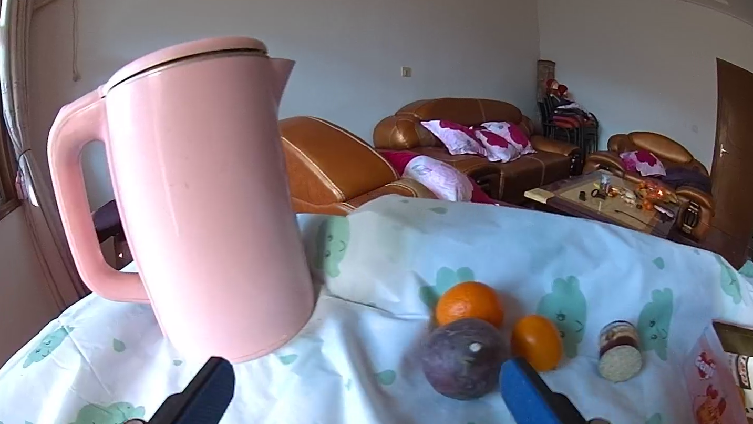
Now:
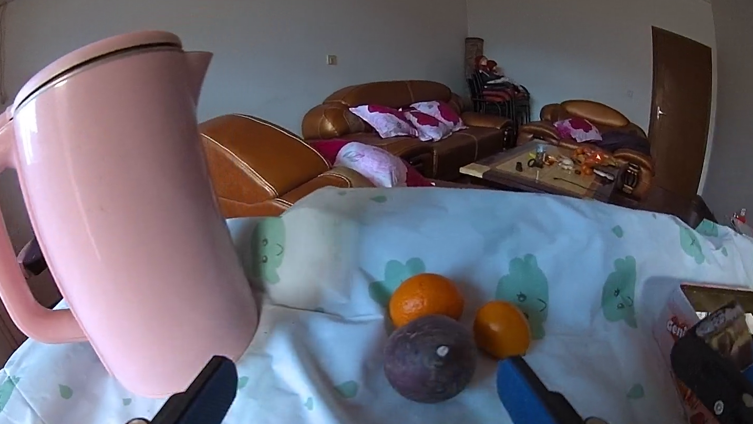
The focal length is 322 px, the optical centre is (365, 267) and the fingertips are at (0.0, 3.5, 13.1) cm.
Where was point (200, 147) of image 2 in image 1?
[279, 142]
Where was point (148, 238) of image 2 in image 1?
[228, 217]
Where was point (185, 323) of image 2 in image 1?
[247, 299]
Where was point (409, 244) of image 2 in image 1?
[461, 254]
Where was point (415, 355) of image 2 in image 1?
[451, 350]
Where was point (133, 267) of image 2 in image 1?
[210, 241]
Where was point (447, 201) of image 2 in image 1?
[501, 218]
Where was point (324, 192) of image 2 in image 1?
[388, 199]
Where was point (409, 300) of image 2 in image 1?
[454, 303]
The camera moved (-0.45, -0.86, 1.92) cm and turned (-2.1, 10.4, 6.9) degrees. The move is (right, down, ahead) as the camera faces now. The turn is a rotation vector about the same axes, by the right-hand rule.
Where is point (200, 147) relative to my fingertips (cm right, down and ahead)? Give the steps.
In image 1: (279, 142)
Lens distortion: too large to triangulate
Depth by eye ≈ 17.3 cm
Right of the camera ≈ -10.3 cm
Down from the camera ≈ -7.5 cm
Offset = (right, down, depth) − fingertips = (-10.3, -7.5, 17.3) − (0.0, 3.5, 13.1) = (-10.3, -11.0, 4.2) cm
Is that point where the fingertips would close? no
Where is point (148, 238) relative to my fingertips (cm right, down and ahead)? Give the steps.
In image 1: (228, 217)
Lens distortion: too large to triangulate
Depth by eye ≈ 14.2 cm
Right of the camera ≈ -11.5 cm
Down from the camera ≈ -1.6 cm
Offset = (right, down, depth) − fingertips = (-11.5, -1.6, 14.2) − (0.0, 3.5, 13.1) = (-11.5, -5.1, 1.1) cm
Is that point where the fingertips would close? no
